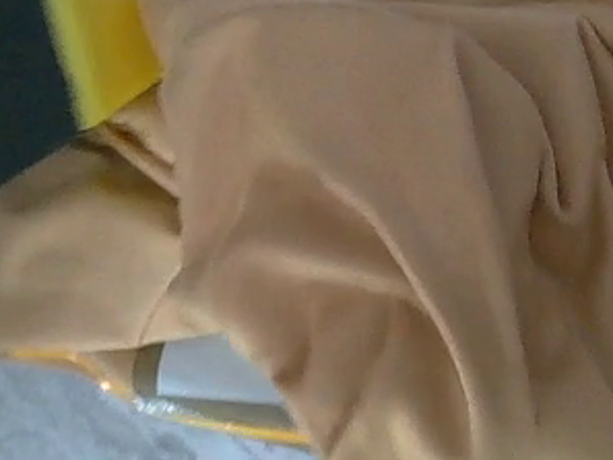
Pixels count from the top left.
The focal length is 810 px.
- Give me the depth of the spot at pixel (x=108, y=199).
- 20.4 cm
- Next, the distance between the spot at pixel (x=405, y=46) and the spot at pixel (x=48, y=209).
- 11.6 cm
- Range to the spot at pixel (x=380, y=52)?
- 13.1 cm
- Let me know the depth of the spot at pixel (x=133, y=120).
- 18.2 cm
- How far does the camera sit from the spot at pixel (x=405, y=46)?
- 13.0 cm
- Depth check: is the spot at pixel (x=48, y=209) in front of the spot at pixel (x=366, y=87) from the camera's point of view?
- No
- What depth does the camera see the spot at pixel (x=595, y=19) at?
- 15.2 cm
